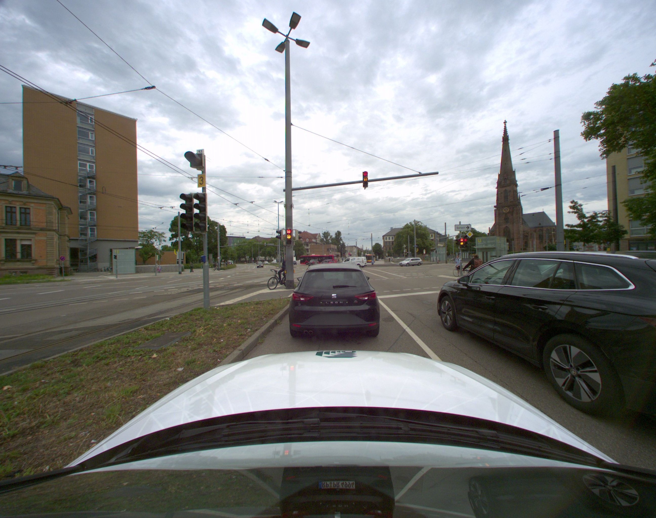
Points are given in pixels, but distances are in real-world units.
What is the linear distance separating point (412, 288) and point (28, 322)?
1410cm

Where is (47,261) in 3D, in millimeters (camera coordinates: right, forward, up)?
(-38624, 33213, -590)

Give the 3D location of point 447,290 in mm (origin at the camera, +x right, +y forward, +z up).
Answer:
(2406, 5127, -691)

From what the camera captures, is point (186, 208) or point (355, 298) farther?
point (186, 208)

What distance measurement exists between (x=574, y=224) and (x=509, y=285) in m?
25.1

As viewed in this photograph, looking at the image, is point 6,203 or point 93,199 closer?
point 6,203

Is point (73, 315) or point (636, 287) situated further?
point (73, 315)

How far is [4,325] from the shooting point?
665cm

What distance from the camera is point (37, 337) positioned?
5471 millimetres

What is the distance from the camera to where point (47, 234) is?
33259mm

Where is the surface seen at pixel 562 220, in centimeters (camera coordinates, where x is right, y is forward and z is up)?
(1619, 1725, 255)

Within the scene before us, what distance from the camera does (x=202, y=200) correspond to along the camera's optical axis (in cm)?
707

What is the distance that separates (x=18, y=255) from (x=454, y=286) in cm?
5066

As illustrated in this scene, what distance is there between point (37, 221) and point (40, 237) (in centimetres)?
208

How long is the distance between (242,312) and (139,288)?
578 inches

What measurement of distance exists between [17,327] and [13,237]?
41121mm

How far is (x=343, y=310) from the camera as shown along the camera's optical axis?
4245 millimetres

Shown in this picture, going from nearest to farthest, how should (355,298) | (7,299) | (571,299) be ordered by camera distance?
(571,299) < (355,298) < (7,299)

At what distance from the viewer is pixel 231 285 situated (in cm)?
1701

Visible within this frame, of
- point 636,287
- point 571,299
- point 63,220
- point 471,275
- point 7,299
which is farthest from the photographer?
point 63,220

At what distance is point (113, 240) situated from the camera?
59.1 m

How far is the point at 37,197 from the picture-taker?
107 feet

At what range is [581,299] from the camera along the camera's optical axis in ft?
8.27
